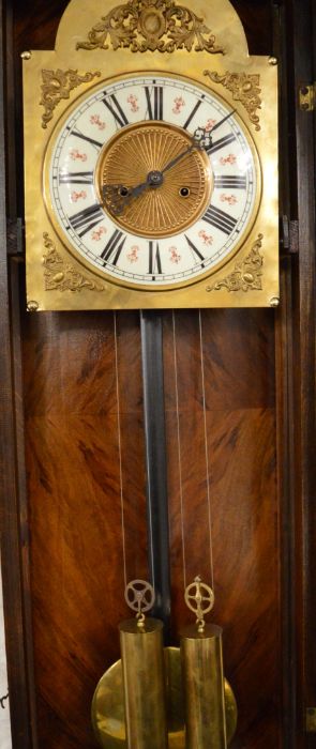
Q: What is the longest measurement of the floral brass ornament near x=63, y=272? (in metres) Roughly is fine. Just the number.
A: 0.1
Q: Quick check: the pendulum rod wider than 0.05 metres? Write 1 for yes and 0 for no.
A: 0
